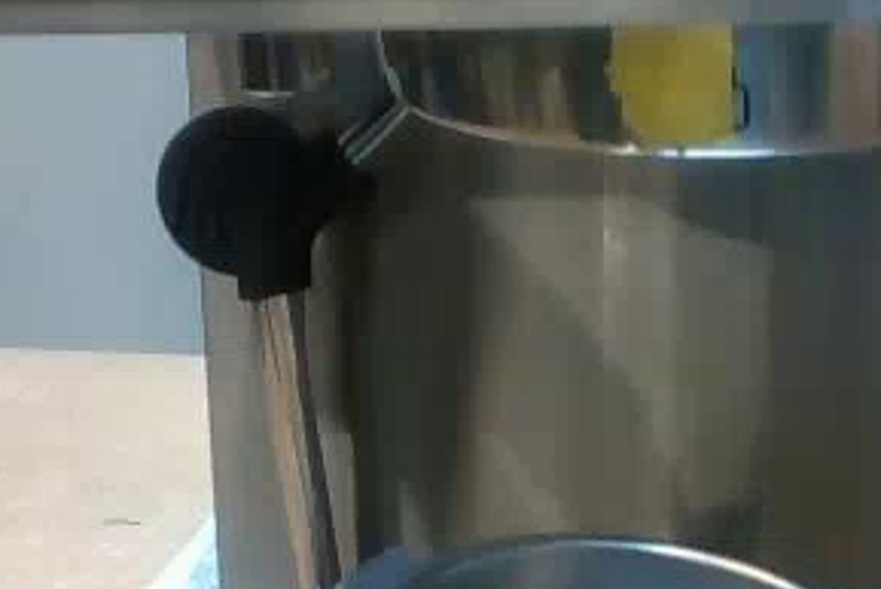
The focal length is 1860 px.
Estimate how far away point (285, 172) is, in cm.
29.5
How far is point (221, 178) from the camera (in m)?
0.29
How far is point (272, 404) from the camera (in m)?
0.31
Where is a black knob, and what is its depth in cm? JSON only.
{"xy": [248, 190], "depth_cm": 29.3}
